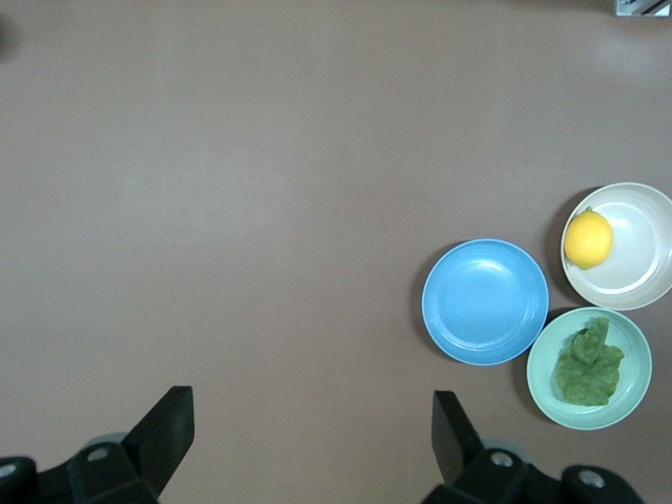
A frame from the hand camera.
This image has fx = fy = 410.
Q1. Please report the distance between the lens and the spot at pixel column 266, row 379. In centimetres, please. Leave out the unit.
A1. 65.7

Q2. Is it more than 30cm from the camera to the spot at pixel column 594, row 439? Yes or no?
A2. Yes

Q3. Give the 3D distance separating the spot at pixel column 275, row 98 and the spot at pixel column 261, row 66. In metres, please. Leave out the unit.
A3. 0.052

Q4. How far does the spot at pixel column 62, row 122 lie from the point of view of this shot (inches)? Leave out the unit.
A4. 24.7

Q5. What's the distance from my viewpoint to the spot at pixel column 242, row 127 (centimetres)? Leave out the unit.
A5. 63.1

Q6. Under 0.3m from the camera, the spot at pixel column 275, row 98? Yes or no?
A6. No

